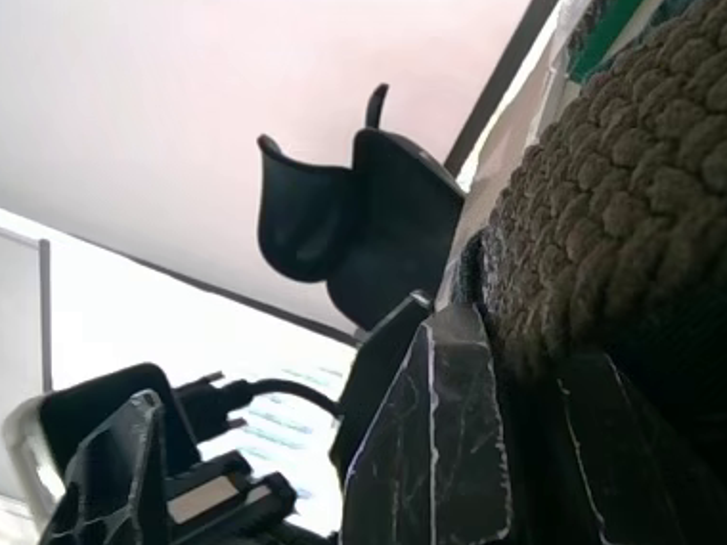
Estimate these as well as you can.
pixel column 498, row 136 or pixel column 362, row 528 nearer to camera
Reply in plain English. I'd say pixel column 362, row 528.
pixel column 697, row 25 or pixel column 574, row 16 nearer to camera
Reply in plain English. I'd say pixel column 697, row 25.
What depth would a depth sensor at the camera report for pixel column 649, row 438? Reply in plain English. Close to 6.5 centimetres.
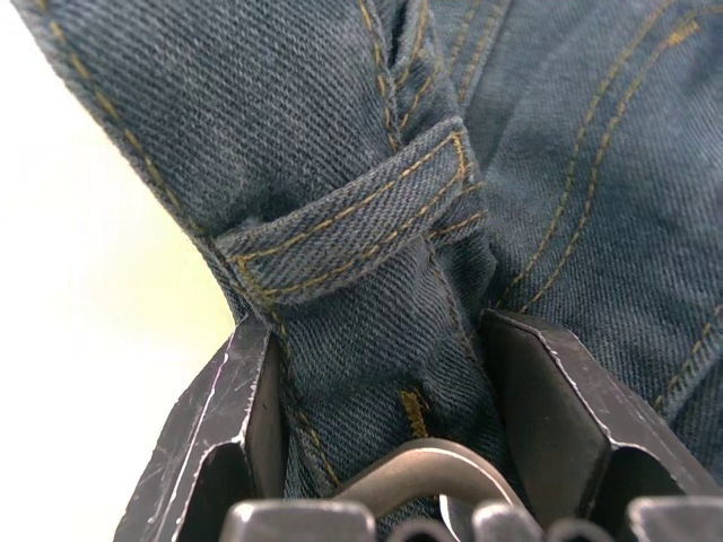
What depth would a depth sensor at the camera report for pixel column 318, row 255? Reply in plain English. Close to 7.6 centimetres.
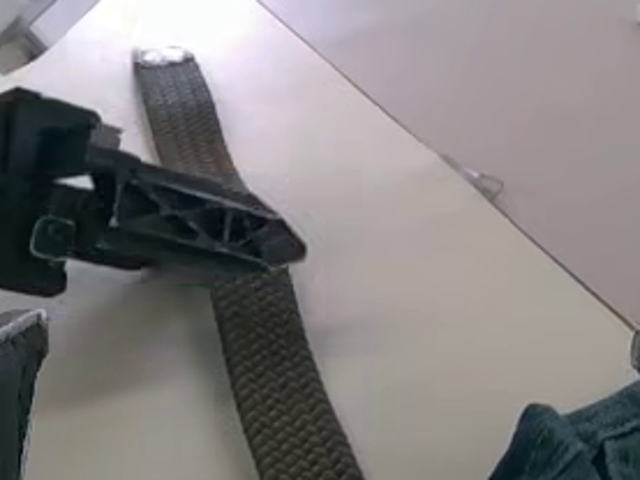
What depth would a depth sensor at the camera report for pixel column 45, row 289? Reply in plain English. Close to 28.7 centimetres.
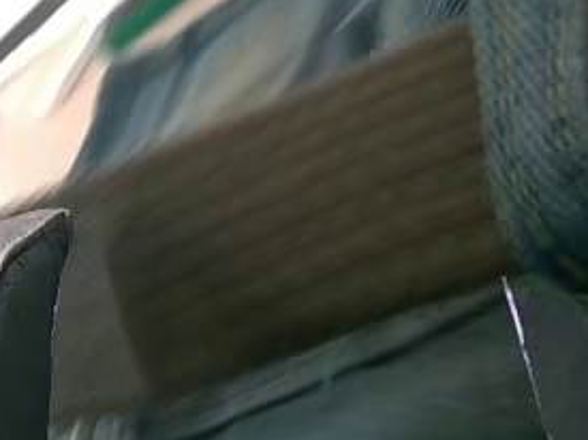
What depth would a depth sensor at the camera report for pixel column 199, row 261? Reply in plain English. Close to 10.1 centimetres.
